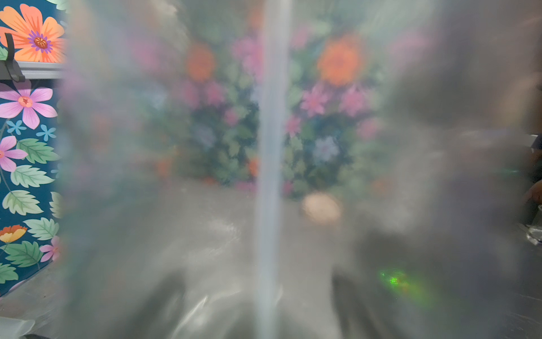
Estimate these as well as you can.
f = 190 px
Where along the depth axis is point <87, 23>, counting from the camera? 40.8 centimetres.
Is point <61, 252> nearer the camera than point <58, 216> is? Return a boolean. True
What's the length of the vector from point <84, 52> to point <61, 252>? 41.5 centimetres.
So how far away from us is point <83, 25> in this picture? 40.6 centimetres.
what is distance of point <84, 52> to the camera 41.7 centimetres.
How far off is point <61, 248> from whoever took this picture? 41.7 centimetres.
